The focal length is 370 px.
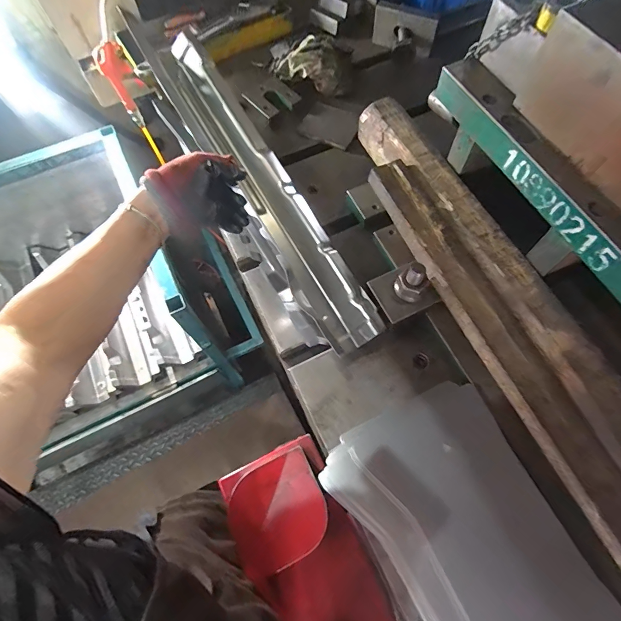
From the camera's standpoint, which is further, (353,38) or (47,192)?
(47,192)

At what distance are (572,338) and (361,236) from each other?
0.363 m

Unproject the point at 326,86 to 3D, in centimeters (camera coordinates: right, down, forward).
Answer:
(3.7, -50.6, 83.3)

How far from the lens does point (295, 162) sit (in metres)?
0.780

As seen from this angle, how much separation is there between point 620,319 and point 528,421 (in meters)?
0.217

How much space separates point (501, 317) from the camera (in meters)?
0.507

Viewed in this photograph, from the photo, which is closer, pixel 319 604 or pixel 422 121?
pixel 319 604

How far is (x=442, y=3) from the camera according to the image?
90.9cm

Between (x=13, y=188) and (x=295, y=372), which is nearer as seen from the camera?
(x=295, y=372)

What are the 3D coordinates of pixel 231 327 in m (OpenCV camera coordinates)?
(-0.454, 0.099, 2.114)

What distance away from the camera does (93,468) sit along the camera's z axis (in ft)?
4.512

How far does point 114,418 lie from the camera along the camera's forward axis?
3.719ft

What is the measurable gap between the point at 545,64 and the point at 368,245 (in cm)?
33.8

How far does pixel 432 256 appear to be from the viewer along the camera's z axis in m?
0.545

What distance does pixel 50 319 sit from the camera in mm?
335

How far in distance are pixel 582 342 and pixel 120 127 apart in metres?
1.479

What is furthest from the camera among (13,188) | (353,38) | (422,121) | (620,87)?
(13,188)

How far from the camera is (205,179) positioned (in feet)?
1.496

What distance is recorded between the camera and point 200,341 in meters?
0.978

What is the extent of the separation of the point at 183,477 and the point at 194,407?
36.5 cm

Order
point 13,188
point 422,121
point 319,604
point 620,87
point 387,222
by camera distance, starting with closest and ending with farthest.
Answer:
point 620,87, point 319,604, point 387,222, point 422,121, point 13,188

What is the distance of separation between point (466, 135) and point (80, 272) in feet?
1.822

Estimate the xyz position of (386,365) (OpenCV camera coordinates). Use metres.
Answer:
(0.124, 0.089, 0.588)
